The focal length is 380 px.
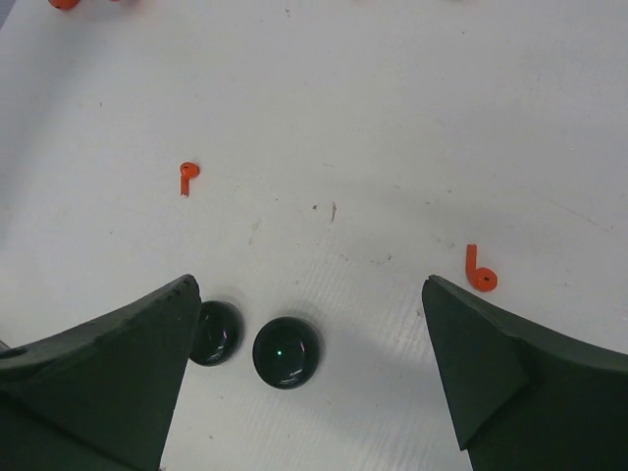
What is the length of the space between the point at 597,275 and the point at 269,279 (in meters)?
0.217

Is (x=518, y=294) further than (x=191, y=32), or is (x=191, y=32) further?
(x=191, y=32)

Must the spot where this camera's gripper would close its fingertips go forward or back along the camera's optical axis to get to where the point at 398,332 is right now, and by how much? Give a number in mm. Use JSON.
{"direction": "forward", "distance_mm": 107}

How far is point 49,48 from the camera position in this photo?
0.502 metres

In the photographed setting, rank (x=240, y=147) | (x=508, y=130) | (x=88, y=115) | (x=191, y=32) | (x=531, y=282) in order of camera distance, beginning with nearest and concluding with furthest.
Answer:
(x=531, y=282) → (x=508, y=130) → (x=240, y=147) → (x=191, y=32) → (x=88, y=115)

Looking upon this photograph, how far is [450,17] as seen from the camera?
303 millimetres

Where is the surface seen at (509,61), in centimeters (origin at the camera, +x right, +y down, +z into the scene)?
(14.2, -13.0, 27.7)

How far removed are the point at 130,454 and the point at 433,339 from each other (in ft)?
0.330

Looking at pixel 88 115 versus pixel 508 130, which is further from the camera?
pixel 88 115

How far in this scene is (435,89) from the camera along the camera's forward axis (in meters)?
0.292

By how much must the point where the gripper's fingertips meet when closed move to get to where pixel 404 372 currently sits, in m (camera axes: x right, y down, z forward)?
(0.060, 0.070, 0.099)

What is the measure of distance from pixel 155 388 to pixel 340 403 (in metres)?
0.176

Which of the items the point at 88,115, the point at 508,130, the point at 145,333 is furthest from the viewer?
the point at 88,115

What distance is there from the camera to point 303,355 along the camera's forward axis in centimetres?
25.5

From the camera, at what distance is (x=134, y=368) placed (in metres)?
0.095

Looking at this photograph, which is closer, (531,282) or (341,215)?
(531,282)

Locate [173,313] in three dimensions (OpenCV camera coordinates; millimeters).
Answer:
(-45, 24, 121)

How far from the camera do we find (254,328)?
0.293 metres

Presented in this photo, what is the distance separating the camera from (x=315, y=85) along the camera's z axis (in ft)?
1.092

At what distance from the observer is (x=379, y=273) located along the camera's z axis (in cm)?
27.1

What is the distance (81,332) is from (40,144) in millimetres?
476

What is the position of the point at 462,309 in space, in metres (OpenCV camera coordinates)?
(0.043, 0.021, 0.111)

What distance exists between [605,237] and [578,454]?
21.0 centimetres

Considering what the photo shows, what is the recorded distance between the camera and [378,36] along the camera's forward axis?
0.323m

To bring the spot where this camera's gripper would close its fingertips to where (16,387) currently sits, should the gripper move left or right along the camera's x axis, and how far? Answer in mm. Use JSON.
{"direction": "left", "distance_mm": 44}

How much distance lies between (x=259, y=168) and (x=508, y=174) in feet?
0.639

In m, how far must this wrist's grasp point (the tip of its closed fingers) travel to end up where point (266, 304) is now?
0.154
